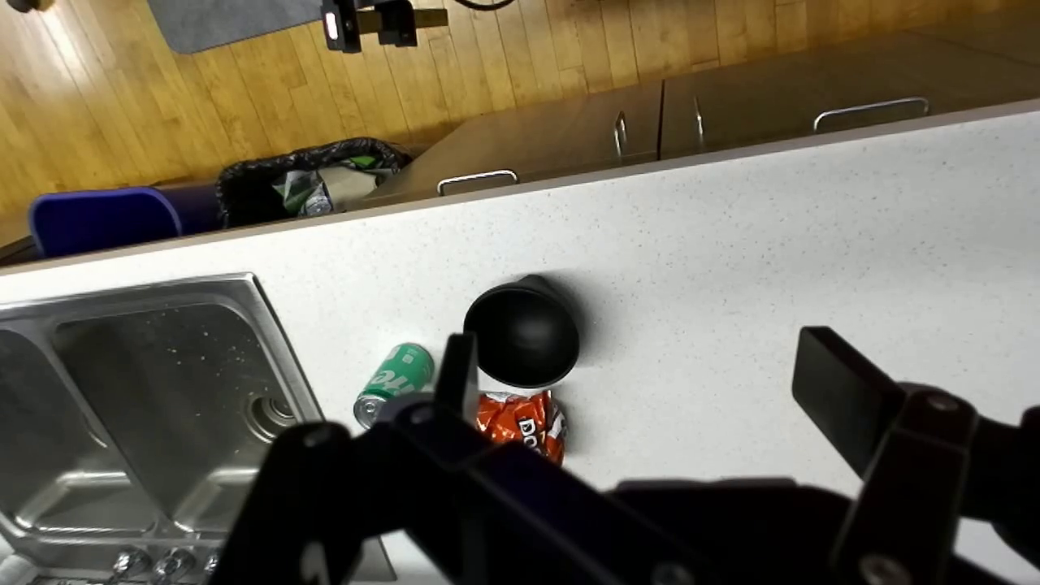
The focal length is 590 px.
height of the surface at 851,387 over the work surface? It's 44.0 centimeters up.
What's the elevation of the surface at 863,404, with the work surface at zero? It's 44.5 centimeters up.
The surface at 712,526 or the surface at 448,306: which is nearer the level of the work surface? It's the surface at 448,306.
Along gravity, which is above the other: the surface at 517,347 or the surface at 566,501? The surface at 566,501 is higher.
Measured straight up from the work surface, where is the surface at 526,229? Its height is 0.0 centimeters.
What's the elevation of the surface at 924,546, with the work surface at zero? Its height is 50.0 centimeters.
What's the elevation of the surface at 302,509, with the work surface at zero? It's 50.3 centimeters up.
